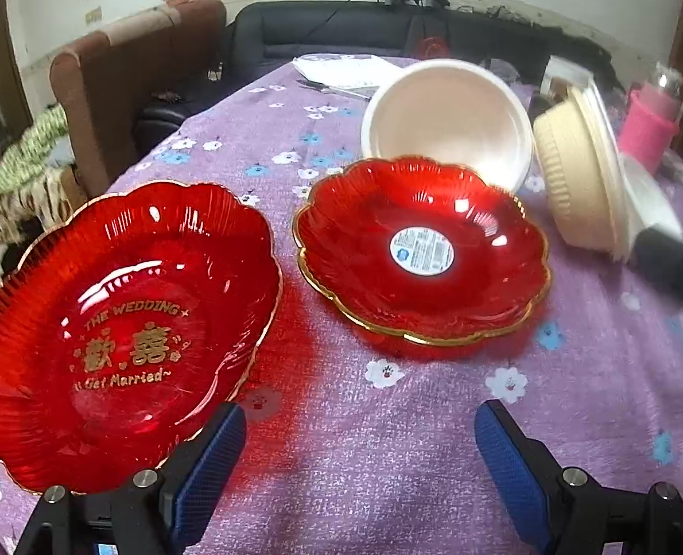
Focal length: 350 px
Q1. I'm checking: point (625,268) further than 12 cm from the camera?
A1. yep

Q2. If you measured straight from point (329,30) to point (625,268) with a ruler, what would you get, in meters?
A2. Straight line: 1.482 m.

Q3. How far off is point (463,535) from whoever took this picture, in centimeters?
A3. 11.7 cm, roughly.

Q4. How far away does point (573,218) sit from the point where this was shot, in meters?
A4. About 0.206 m from the camera.

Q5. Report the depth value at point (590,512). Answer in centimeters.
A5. Estimated at 4.8 cm.

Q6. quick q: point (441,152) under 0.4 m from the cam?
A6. yep

